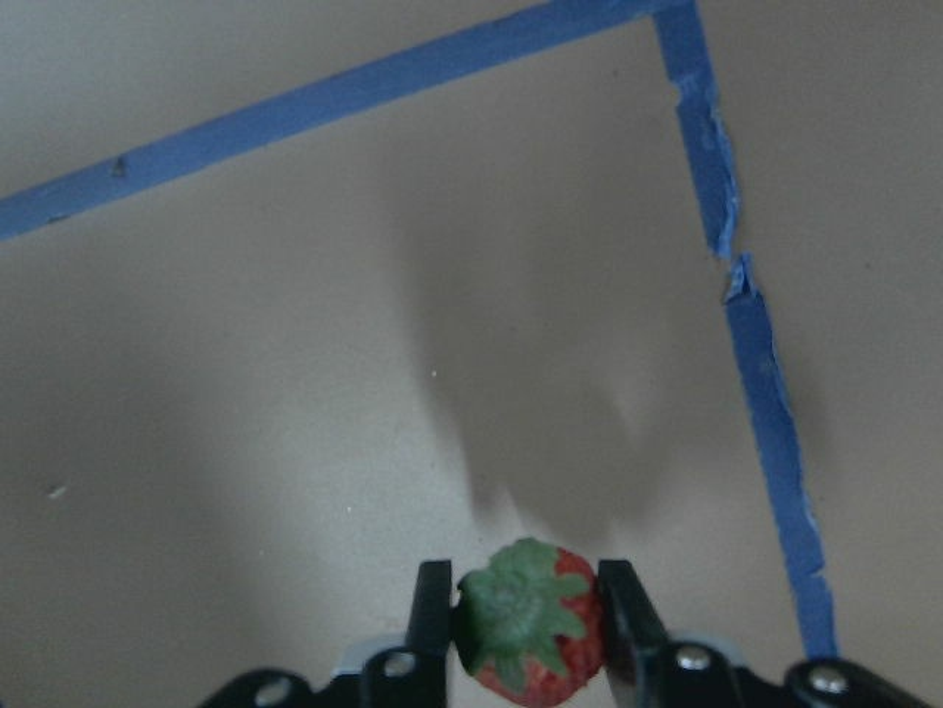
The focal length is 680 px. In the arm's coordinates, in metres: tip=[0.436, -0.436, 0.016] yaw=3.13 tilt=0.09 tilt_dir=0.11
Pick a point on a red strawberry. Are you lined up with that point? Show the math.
Red strawberry: pixel (528, 612)
Spot straight below the gripper: (525, 602)
Gap right in the picture ≈ 0.002 m
Gap up in the picture ≈ 0.010 m
Picture right, in the arm's axes = (cos(yaw), sin(yaw)) = (cos(3.13), sin(3.13)) = (-1.000, 0.012)
Picture up, in the arm's axes = (-sin(yaw), cos(yaw)) = (-0.012, -1.000)
Move = gap right * picture right + gap up * picture up = 0.002 * (-1.000, 0.012) + 0.010 * (-0.012, -1.000) = (-0.002, -0.010) m
New position = tip + move = (0.436, -0.436) + (-0.002, -0.010) = (0.434, -0.446) m
Length of the move = sqrt((-0.002)^2 + (-0.010)^2) = 0.010 m
Lined up (within 0.02 m)? 0.010 < 0.02, so yes
